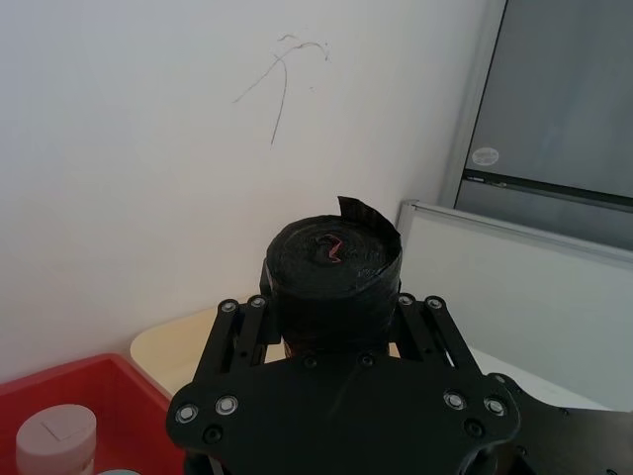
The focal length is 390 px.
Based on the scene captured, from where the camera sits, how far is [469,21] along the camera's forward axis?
3.087 feet

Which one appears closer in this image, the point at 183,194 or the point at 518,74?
the point at 183,194

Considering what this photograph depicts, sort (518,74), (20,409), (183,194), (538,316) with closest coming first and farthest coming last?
(20,409), (183,194), (538,316), (518,74)

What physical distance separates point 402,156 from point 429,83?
0.179 meters

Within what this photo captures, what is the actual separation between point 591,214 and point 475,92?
0.428m

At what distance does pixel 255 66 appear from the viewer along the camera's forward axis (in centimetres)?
47.3

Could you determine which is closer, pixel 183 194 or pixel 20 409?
pixel 20 409

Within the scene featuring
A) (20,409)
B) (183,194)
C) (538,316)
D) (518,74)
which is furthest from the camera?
(518,74)

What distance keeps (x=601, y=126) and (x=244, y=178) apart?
2.713 feet

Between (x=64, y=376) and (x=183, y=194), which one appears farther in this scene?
(x=183, y=194)

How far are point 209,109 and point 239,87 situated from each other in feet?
0.169

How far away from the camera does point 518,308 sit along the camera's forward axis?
30.49 inches

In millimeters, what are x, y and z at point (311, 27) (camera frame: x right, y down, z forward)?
(-6, -288, 527)

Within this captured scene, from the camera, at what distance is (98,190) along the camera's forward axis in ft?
1.205

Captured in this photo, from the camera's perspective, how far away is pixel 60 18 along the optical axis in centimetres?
30.8

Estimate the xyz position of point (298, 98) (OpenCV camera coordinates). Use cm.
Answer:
(-2.5, -19.8, 54.8)

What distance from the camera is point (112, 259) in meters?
0.396

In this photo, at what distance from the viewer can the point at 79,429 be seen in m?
0.288

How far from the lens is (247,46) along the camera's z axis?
0.455 m

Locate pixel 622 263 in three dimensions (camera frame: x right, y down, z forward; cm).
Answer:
(53.1, 4.3, 66.6)

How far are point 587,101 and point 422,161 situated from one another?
1.273ft

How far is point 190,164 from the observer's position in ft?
1.451

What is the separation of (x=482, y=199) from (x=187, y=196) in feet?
2.638
